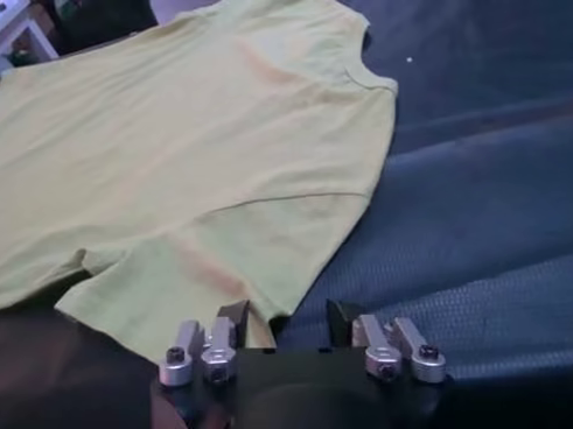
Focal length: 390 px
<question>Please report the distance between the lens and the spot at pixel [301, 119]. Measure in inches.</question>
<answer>14.1 inches</answer>
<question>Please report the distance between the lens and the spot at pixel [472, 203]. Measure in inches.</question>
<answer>10.1 inches</answer>
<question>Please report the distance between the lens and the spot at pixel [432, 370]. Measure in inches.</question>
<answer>5.9 inches</answer>
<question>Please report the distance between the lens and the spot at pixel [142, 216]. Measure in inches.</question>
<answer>12.9 inches</answer>
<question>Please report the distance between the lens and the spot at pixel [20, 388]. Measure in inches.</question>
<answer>9.8 inches</answer>
